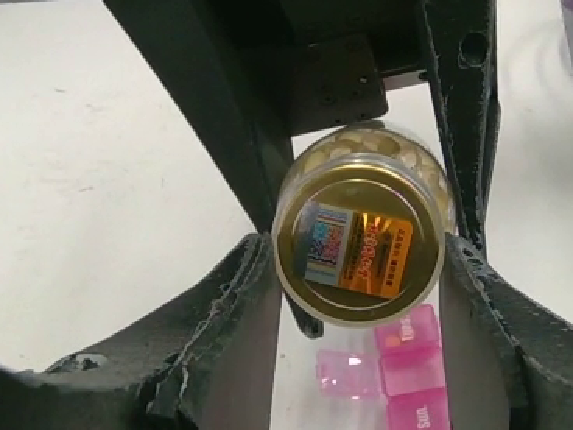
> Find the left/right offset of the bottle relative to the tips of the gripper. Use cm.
Approximately 0.1 centimeters to the right.
